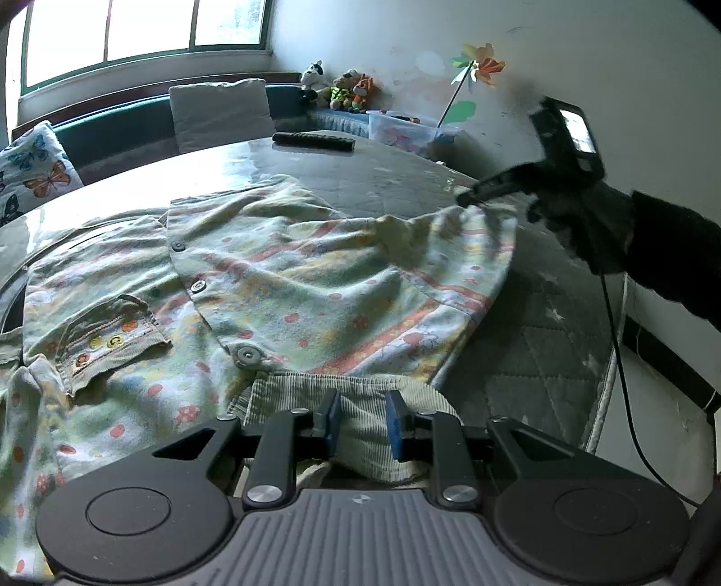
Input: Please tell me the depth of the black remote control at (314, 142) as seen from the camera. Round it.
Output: Approx. 58 cm
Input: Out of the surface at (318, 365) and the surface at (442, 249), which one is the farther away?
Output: The surface at (442, 249)
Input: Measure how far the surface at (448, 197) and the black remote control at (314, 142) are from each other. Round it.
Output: Approx. 30 cm
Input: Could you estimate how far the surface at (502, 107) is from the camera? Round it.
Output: Approx. 128 cm
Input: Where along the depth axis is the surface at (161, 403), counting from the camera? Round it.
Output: Approx. 14 cm
